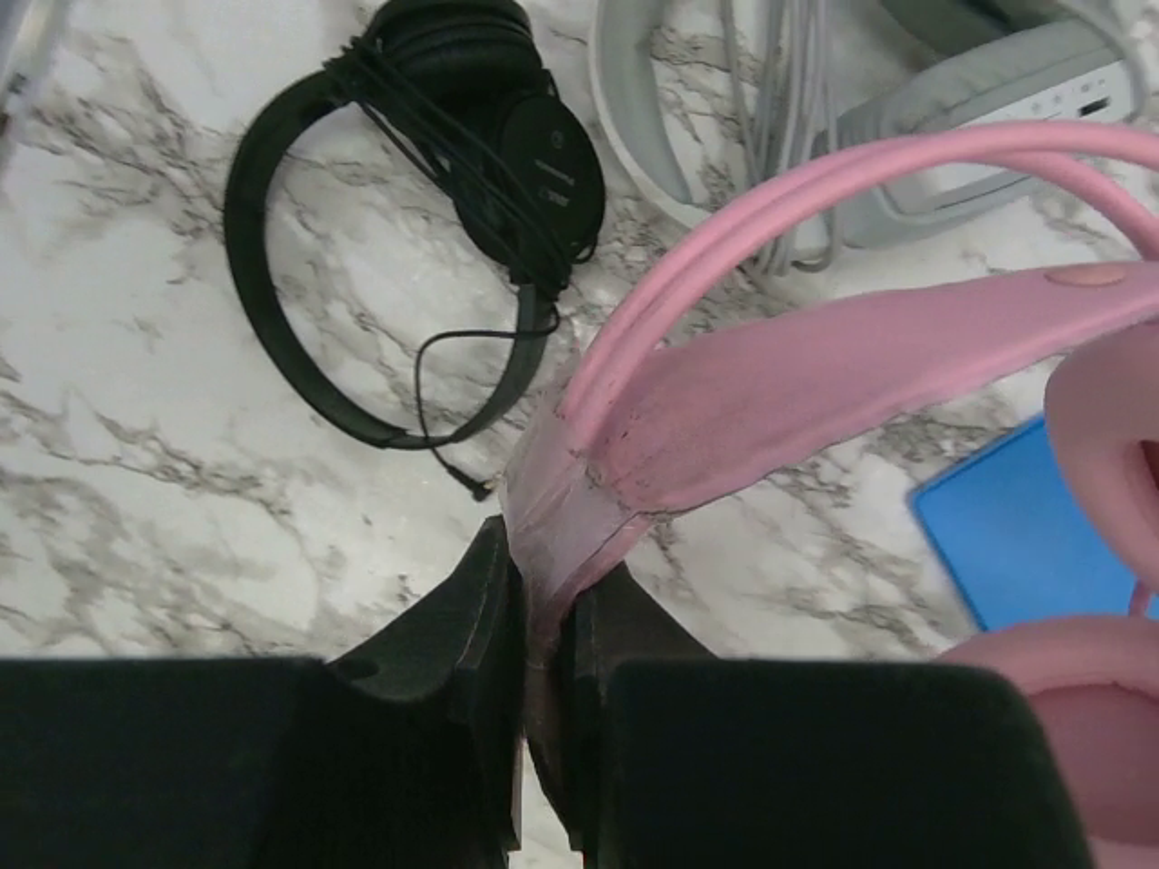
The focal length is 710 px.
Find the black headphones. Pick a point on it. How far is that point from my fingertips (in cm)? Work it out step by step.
Where the fingertips would meet: pixel (553, 533), depth ≈ 14.9 cm
Black headphones: pixel (448, 76), depth ≈ 26.3 cm
Ahead = object depth - fingertip depth = 26.3 - 14.9 = 11.4 cm
Right of the fingertips ≈ -4.5 cm
Down from the fingertips ≈ -15.6 cm
Distance = √(ahead² + right² + down²) = √(11.4² + (-4.5)² + (-15.6)²) = 19.8 cm
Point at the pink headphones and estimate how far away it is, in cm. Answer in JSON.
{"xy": [658, 429], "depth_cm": 12.0}
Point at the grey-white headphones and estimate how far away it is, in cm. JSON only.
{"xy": [1024, 58], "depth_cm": 23.8}
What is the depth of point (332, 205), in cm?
33.1
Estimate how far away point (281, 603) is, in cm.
35.3
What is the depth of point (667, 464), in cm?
11.4
